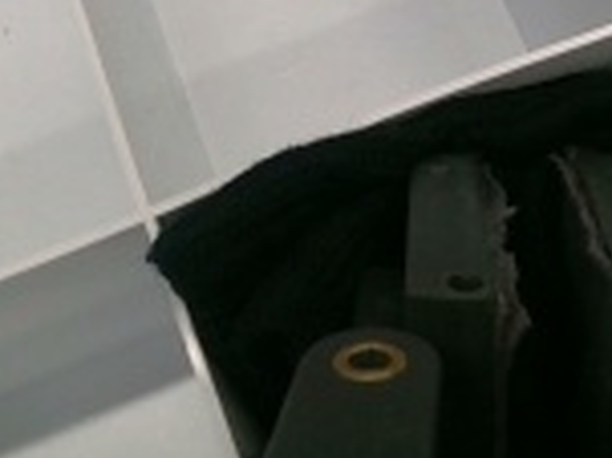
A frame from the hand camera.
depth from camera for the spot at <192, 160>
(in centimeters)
About 14 centimeters.
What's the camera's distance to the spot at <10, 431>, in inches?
About 6 inches.
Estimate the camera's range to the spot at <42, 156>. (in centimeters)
About 16 centimeters.
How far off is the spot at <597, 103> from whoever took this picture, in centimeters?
About 8 centimeters.
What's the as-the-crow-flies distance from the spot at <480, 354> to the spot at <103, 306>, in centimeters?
About 7 centimeters.
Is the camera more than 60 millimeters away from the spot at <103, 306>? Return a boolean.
True
